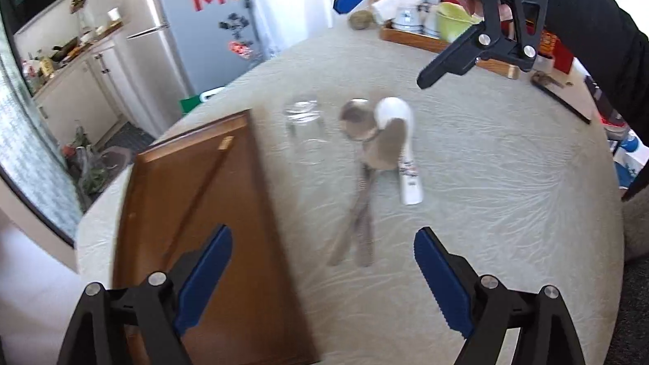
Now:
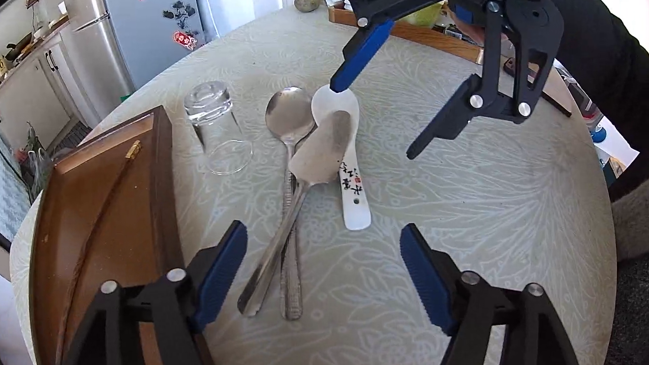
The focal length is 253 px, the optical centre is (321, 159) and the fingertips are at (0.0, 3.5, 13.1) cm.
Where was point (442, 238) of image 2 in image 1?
[473, 213]
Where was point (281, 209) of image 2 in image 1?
[357, 189]
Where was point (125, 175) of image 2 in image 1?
[221, 163]
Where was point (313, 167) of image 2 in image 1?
[379, 159]
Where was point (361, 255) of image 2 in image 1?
[415, 222]
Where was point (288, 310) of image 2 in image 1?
[362, 259]
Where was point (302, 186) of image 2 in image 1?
[372, 173]
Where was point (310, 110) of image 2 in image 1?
[375, 117]
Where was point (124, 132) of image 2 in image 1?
[213, 129]
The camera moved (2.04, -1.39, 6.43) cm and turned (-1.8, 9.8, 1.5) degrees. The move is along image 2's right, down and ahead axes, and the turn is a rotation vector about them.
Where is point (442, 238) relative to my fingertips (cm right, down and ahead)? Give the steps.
Same point in image 1: (473, 213)
Lens distortion: significant, but it mostly cancels in the depth
Corrected for the turn = (473, 213) rotated by (1.8, -9.8, -1.5) degrees = (420, 198)
Parallax in y = 198 - 238 = -40 px
Pixels from centre = 198 - 159 = 39 px
Depth = (focal length * move down - pixels from centre * move ahead) / parallax = (253 * (-1.39) - 39 * 6.43) / (-40) = (-351.67 - 250.77) / (-40) = -602.44 / (-40) = 15.1 cm
Right of the camera ~ 8.2 cm
Down from the camera ~ 5.4 cm
Offset = (right, down, depth) - fingertips = (8.2, 5.4, 15.1) - (0.0, 3.5, 13.1) = (8.2, 1.9, 2.0) cm
Between the fingers? no
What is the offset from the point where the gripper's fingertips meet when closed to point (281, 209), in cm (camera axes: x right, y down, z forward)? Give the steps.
Same point in image 1: (357, 189)
Lens distortion: small
Corrected for the turn = (357, 189) rotated by (1.8, -9.8, -1.5) degrees = (314, 180)
Parallax in x = 314 - 281 = 33 px
Pixels from centre = 314 - 321 = -7 px
Depth = (focal length * move right - pixels from centre * move ahead) / parallax = (253 * 2.04 - (-7) * 6.43) / 33 = (516.12 - (-45.01)) / 33 = 561.13 / 33 = 17.0 cm
Right of the camera = (x - centre x) * depth / focal length = (281 - 321) * 17.0 / 253 = -2.7 cm
Down from the camera = (y - centre y) * depth / focal length = (209 - 159) * 17.0 / 253 = 3.4 cm
Offset = (right, down, depth) - fingertips = (-2.7, 3.4, 17.0) - (0.0, 3.5, 13.1) = (-2.7, -0.1, 3.9) cm
Between the fingers? no
